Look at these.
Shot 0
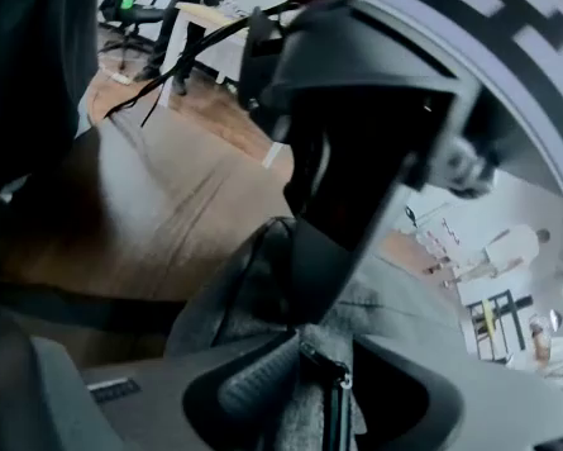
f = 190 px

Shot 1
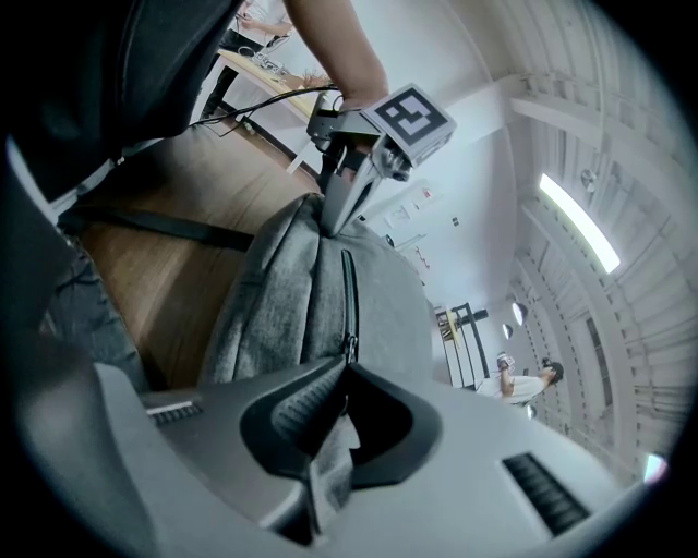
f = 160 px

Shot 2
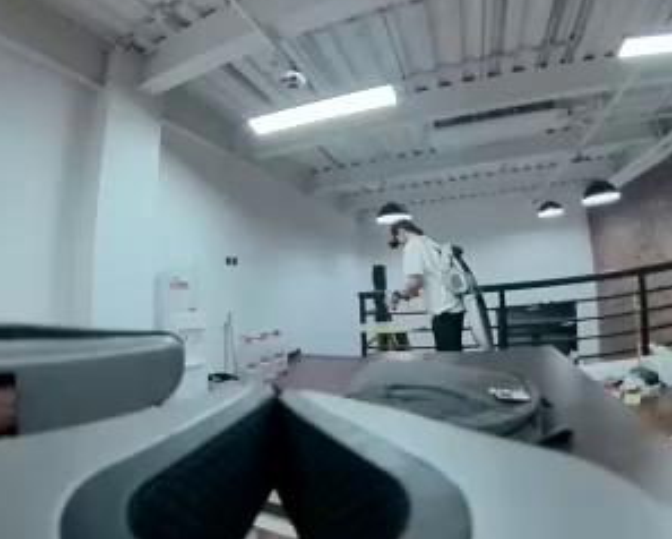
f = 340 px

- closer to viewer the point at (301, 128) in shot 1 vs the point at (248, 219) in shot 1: the point at (248, 219) in shot 1
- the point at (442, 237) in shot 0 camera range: 2.60 m
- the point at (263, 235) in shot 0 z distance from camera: 0.17 m
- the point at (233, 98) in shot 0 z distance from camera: 2.00 m
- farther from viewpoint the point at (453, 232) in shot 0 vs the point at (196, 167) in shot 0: the point at (453, 232) in shot 0
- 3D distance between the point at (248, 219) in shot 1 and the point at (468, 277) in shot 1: 5.04 m
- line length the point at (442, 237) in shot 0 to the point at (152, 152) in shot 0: 3.78 m
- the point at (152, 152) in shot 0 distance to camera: 0.25 m
